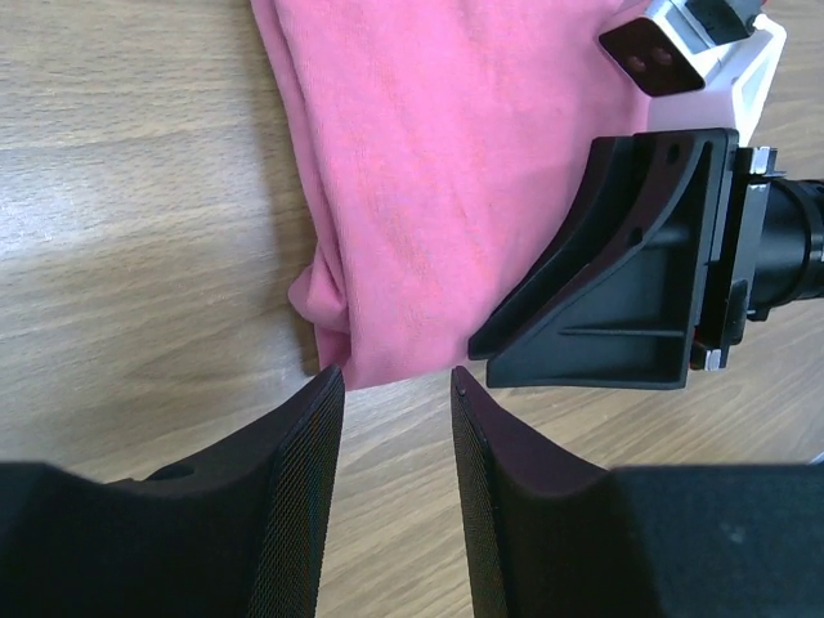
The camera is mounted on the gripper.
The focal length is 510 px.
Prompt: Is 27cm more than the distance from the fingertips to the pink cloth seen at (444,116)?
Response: yes

